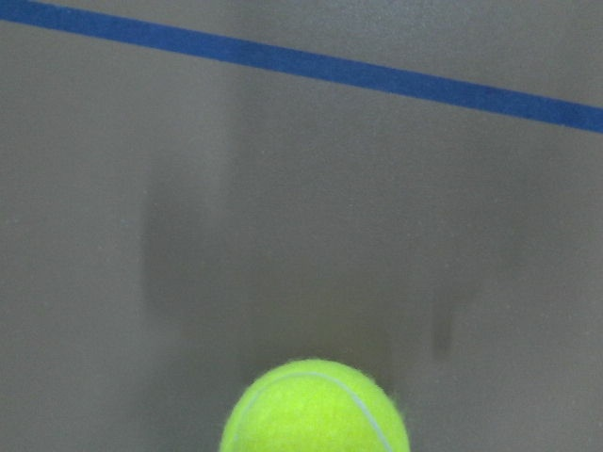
From the camera, how far is the spot at pixel (245, 299)? Give it in cm.
19.1 cm or so.
What is the distance between the camera and the spot at pixel (186, 155)? Give it in cm.
Estimated at 18.6 cm.
Checking: how far is the spot at pixel (290, 416) from my camera right now? Give it in cm.
It's 14.1 cm away.
Give me the direct distance from the spot at pixel (186, 411) to the spot at pixel (94, 220). Give it in cm.
Around 9.4 cm.
depth from camera for the spot at pixel (94, 220)
Give it in cm.
Maybe 19.0 cm.
What's the straight distance from the spot at pixel (186, 155) over to the spot at pixel (474, 32)? Give it in cm.
Straight line: 13.1 cm.
